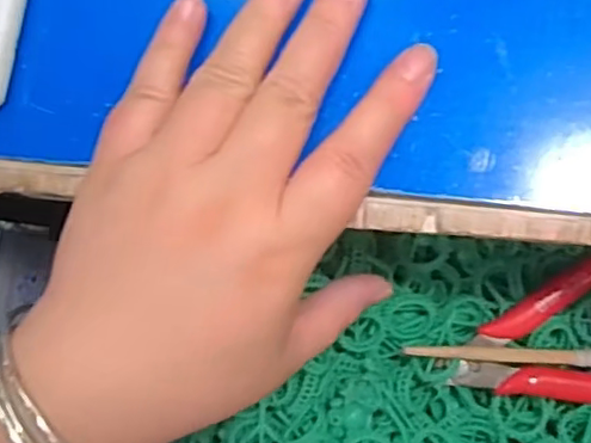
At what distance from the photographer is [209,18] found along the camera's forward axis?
23.9 cm

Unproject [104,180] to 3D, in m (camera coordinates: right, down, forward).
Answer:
(-0.058, -0.012, 0.223)

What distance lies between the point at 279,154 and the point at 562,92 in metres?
0.089

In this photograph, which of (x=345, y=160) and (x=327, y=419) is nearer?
(x=345, y=160)

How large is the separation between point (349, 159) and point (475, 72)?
0.051m

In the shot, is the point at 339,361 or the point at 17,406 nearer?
the point at 17,406

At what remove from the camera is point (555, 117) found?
218 mm

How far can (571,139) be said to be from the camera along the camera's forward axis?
8.51 inches

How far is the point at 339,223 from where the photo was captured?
0.722 ft

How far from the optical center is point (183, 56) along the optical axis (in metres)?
0.234

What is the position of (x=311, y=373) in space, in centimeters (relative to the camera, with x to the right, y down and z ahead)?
(0.8, 7.2, 33.5)

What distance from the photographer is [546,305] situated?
1.051ft

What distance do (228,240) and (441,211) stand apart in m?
0.068

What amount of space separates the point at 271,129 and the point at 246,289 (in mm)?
49

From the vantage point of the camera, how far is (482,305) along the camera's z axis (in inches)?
13.15

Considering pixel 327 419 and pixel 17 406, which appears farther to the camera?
pixel 327 419

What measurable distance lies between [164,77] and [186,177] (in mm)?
37

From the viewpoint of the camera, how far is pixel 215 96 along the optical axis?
22.1 centimetres

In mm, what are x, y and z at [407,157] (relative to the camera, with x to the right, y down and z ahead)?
(36, -20, 223)

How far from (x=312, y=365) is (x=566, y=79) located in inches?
7.06

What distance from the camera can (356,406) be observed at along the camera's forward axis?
331 millimetres
